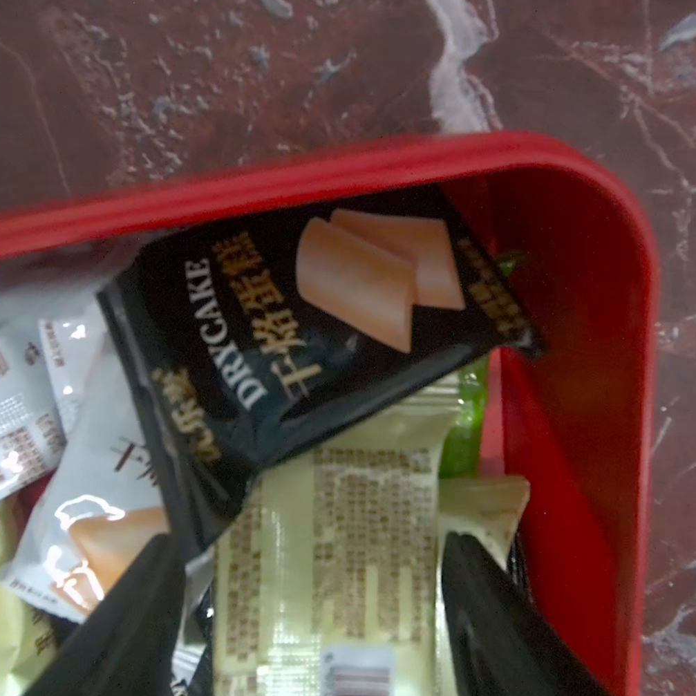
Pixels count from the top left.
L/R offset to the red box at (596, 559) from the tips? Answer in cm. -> right: 5.7 cm
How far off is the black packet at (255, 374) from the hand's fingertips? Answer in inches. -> 1.7 in
